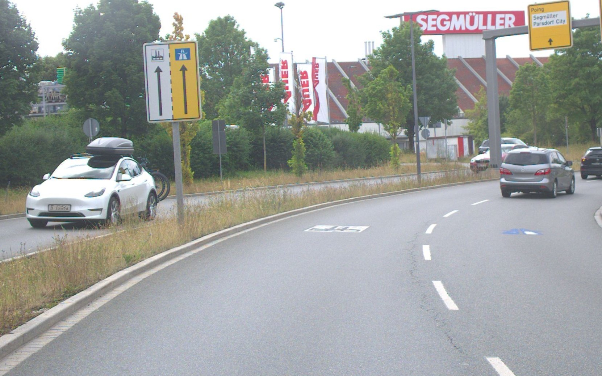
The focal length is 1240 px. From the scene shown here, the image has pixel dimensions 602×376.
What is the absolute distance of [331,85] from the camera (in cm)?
7833

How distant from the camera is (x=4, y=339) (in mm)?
9870

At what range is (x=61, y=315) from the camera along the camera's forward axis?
11.2 m

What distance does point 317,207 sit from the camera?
32354 millimetres

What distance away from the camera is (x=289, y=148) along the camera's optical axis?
2738 inches

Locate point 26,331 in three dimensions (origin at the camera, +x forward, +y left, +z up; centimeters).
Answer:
(1027, 227, -118)

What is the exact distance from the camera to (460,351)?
32.8 feet

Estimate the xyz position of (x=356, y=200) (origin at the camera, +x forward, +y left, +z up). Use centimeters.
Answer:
(3682, -164, -37)

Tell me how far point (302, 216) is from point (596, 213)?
7.91 metres

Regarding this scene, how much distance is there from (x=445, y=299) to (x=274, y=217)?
1411cm

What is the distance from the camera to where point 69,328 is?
11.0m

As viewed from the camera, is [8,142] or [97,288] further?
[8,142]

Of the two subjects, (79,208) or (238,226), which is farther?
(79,208)

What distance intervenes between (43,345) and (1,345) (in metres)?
0.58

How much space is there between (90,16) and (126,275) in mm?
42525

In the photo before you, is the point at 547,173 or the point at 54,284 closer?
the point at 54,284

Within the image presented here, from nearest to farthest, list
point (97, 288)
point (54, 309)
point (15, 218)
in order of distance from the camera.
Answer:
point (54, 309) < point (97, 288) < point (15, 218)

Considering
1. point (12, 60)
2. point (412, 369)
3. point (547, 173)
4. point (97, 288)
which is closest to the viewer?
point (412, 369)

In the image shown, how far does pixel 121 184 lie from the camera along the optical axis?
28.2 metres

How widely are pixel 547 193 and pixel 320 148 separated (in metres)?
29.4

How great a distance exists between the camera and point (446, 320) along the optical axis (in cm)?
1194

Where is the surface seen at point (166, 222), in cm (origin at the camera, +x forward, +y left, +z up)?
(2058, 224, -57)

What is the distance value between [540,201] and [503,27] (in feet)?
64.5
